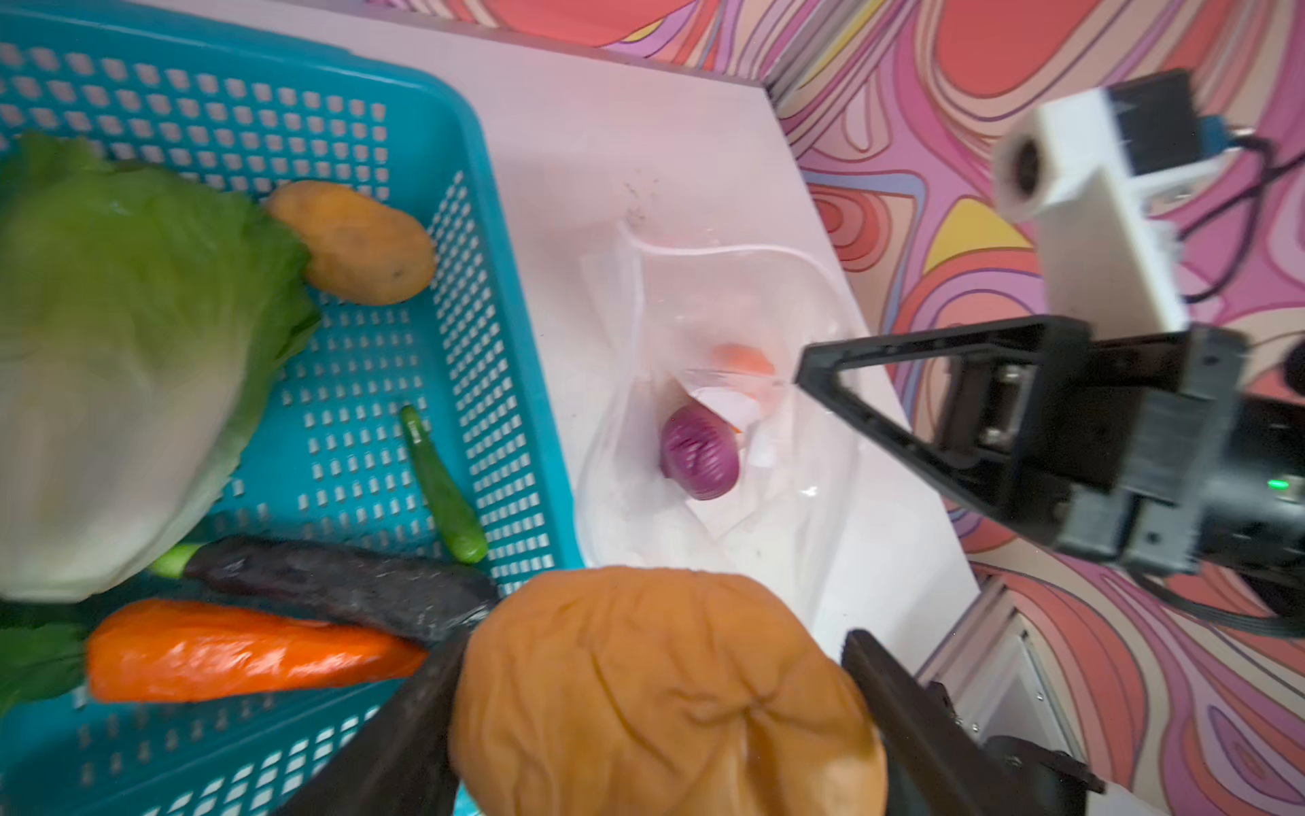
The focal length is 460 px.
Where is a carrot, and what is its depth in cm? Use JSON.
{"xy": [239, 651], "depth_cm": 21.4}
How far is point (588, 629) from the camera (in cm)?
7.6
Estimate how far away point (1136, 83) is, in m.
0.147
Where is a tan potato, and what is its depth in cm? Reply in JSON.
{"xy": [357, 245], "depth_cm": 27.0}
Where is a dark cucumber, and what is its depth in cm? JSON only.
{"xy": [339, 586], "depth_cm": 23.9}
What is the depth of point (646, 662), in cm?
7.2
